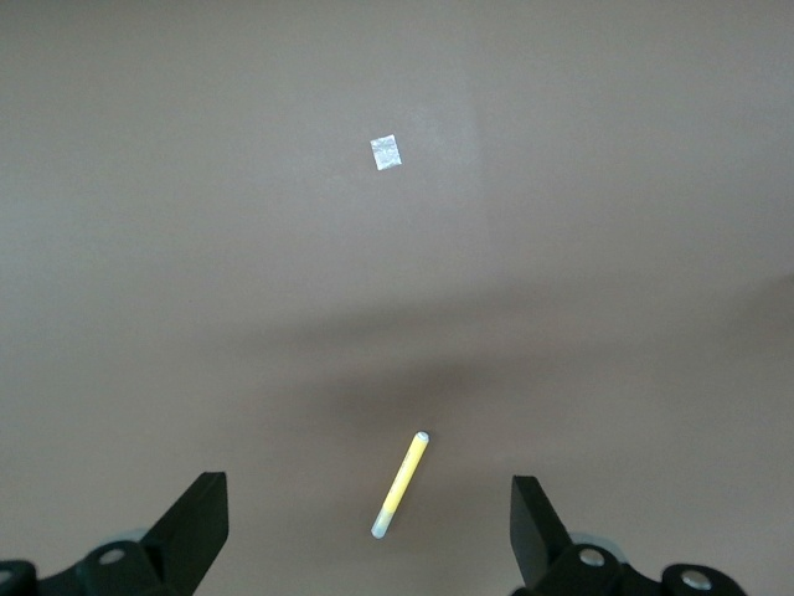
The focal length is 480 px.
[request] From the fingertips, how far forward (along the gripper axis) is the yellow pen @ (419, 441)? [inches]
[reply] To be level with the yellow pen, the gripper must still advance 13.5 in.
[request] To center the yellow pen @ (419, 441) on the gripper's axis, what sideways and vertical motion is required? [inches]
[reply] In the gripper frame, pointing the fingers straight at the yellow pen @ (419, 441) calls for a shift of 1.2 in right and 4.6 in down.
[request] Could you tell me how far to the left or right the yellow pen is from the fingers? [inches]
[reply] I need to move sideways to line up with the yellow pen, and the move is 1.2 in right.
